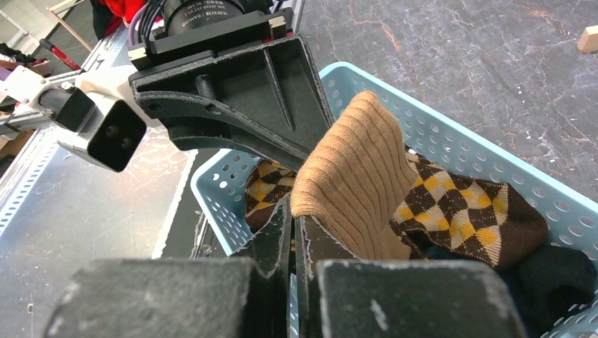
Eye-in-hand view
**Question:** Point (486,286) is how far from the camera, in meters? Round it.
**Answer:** The camera is separated from point (486,286) by 0.03 meters.

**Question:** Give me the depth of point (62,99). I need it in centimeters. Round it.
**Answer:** The distance from the camera to point (62,99) is 17 centimeters.

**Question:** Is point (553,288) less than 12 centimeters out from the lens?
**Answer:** No.

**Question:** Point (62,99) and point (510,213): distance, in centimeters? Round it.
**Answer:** From point (62,99) to point (510,213) it is 31 centimeters.

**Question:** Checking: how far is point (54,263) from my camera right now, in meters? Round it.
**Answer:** Seen from the camera, point (54,263) lies at a depth of 0.43 meters.

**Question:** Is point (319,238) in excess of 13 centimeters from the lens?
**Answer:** No.

